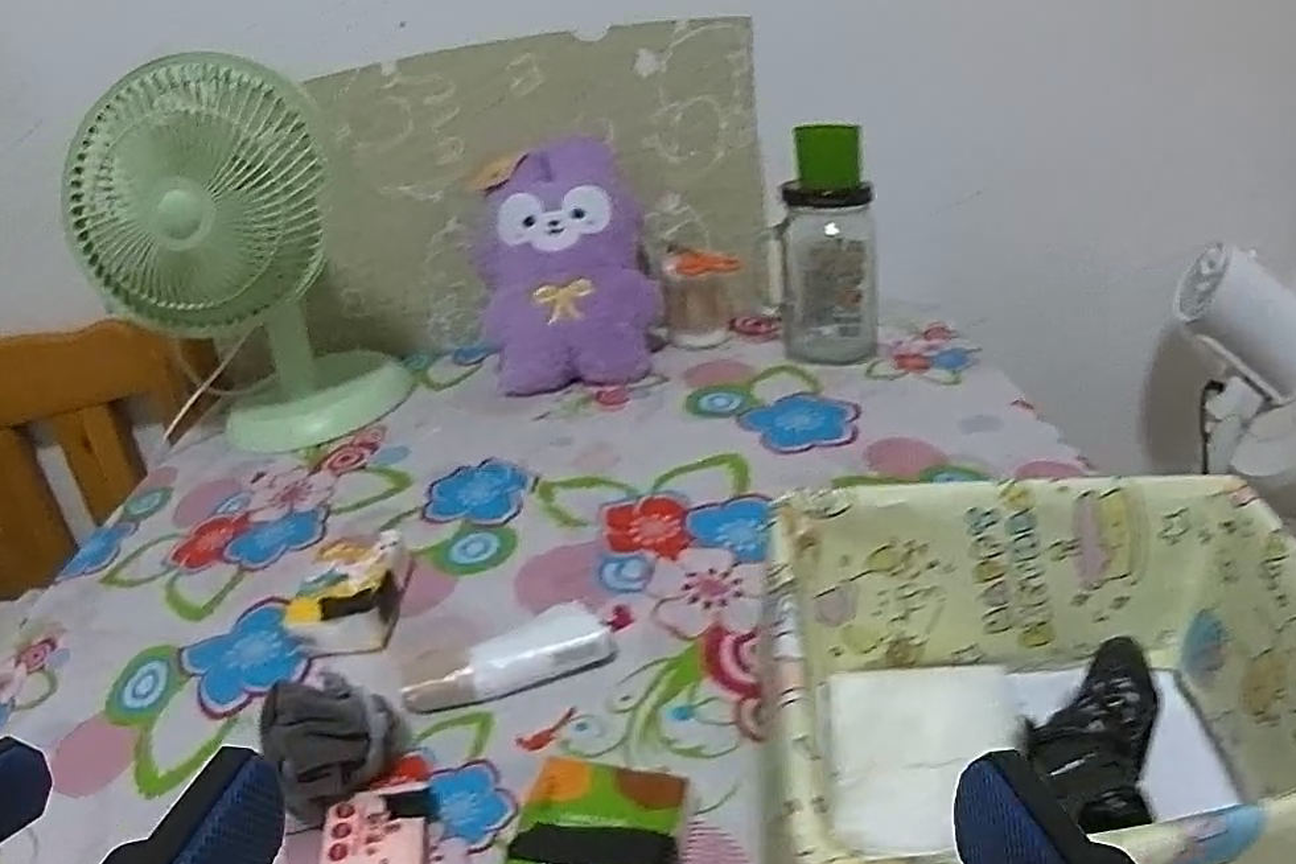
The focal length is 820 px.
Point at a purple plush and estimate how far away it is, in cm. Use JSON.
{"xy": [566, 268], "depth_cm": 60.5}
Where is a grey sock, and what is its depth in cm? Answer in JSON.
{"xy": [326, 737], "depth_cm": 28.7}
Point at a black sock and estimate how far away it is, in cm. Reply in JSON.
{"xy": [1099, 723], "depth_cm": 22.6}
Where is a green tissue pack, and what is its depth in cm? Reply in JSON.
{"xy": [591, 863], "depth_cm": 24.6}
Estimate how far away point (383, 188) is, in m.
0.680
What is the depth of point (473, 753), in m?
0.323
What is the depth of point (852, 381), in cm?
59.3
